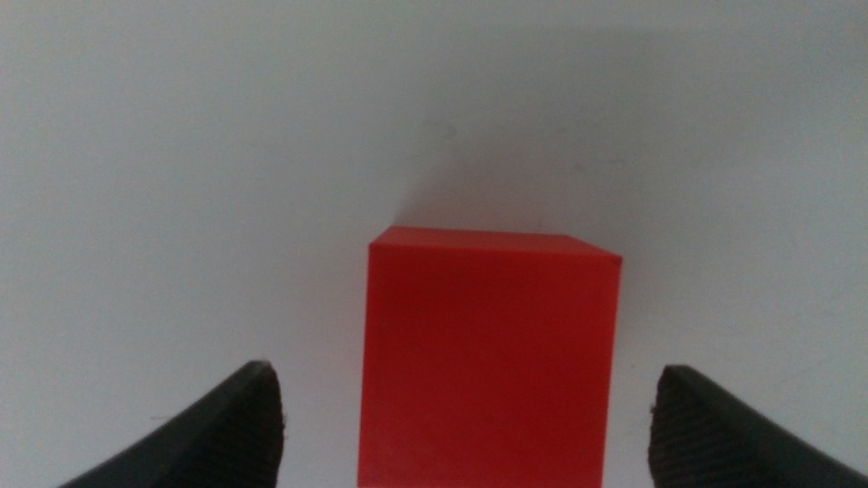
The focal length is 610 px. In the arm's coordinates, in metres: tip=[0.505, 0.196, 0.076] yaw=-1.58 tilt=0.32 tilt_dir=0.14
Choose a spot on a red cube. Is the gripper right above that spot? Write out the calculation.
Red cube: pixel (492, 302)
Where the gripper would land: (468, 392)
Error right in the image ≈ 0.005 m
Error up in the image ≈ 0.019 m
Image right, in the arm's axes = (cos(yaw), sin(yaw)) = (cos(-1.58), sin(-1.58)) = (-0.009, -1.000)
Image up, in the arm's axes = (-sin(yaw), cos(yaw)) = (1.000, -0.009)
Move = error right · image right + error up · image up = 0.005 · (-0.009, -1.000) + 0.019 · (1.000, -0.009) = (0.019, -0.005) m
Target = tip + move = (0.505, 0.196) + (0.019, -0.005) = (0.524, 0.191) m
Length of the move = √(0.019² + (-0.005)²) = 0.01965 m
Lined up (within 0.02 m)? 0.01965 < 0.02, so yes
